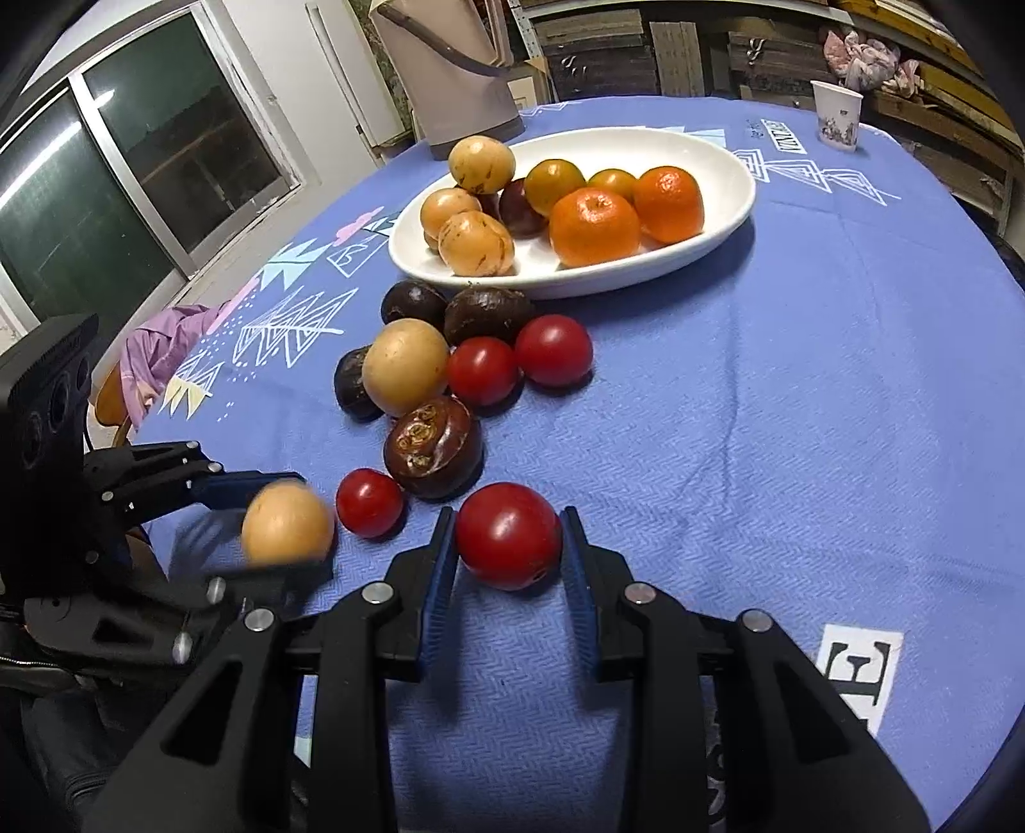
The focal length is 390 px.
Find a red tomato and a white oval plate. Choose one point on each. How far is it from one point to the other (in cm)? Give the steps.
Red tomato: pixel (507, 527), depth ≈ 10.4 cm
White oval plate: pixel (724, 177), depth ≈ 20.3 cm
Gap in the image plane ≈ 24.9 cm
Depth gap = 20.3 − 10.4 = 9.9 cm
Distance = √(gap in the image plane² + depth gap²) = √(24.9² + 9.9²) = 26.8 cm
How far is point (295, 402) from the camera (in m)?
0.230
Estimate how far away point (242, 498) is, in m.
0.158
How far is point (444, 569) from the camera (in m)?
0.094
